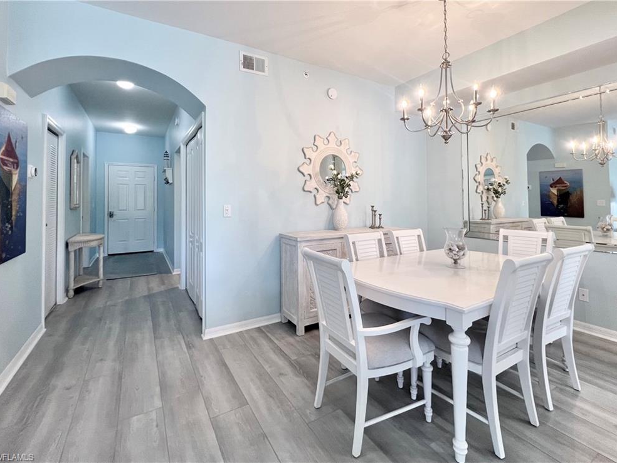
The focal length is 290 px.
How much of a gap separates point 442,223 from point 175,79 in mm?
3574

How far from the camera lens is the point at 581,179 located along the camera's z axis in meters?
2.82

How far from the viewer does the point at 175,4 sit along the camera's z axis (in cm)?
227

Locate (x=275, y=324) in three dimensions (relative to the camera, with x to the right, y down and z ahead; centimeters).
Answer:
(-34, 95, 302)

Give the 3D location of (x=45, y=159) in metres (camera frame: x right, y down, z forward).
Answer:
(-2.57, -0.71, 2.89)

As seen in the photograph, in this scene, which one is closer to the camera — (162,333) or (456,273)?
(456,273)

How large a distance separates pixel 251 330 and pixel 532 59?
3615 millimetres

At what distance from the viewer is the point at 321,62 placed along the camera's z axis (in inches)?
126

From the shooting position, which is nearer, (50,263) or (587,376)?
(587,376)

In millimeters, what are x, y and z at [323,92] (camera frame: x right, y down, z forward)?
(167, -1579, 3345)

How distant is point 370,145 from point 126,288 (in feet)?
12.9

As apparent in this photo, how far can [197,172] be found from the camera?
3246 millimetres

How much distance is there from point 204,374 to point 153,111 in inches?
187

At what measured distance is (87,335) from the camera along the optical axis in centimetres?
272

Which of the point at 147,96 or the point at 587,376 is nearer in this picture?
the point at 587,376

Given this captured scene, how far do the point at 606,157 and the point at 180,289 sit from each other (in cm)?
501

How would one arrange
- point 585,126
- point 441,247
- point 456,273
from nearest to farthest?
point 456,273
point 585,126
point 441,247

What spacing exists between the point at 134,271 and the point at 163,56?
395 cm

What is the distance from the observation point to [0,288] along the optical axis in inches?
76.3

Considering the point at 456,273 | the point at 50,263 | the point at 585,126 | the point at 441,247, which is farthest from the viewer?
the point at 441,247

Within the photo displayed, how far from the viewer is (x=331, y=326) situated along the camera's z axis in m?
1.57

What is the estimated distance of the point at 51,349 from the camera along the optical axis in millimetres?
2450

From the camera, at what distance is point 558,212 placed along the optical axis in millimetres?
2983
